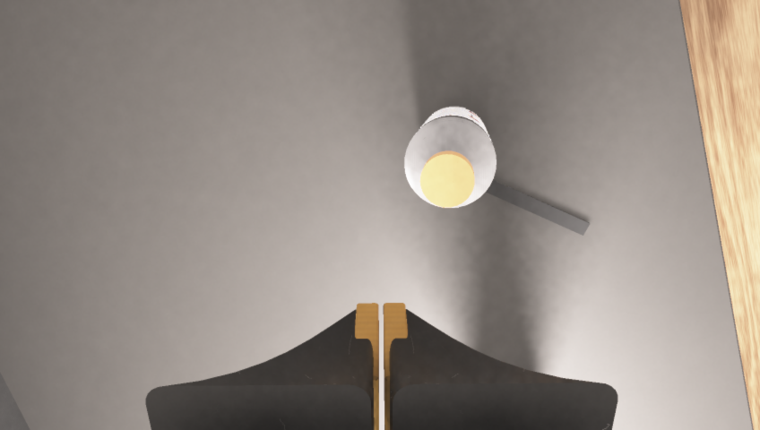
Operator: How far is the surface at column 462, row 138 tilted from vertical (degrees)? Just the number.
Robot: 24
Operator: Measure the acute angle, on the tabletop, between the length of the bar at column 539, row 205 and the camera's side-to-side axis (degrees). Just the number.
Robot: 23
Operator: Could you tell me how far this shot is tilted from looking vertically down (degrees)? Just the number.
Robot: 18
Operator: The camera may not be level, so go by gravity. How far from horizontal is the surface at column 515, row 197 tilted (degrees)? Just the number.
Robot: 1
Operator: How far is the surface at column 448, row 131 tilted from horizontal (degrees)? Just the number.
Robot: 66
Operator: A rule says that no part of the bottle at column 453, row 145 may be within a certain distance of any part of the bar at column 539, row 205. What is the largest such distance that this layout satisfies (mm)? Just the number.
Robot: 8
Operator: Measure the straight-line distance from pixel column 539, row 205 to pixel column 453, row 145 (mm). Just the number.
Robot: 194
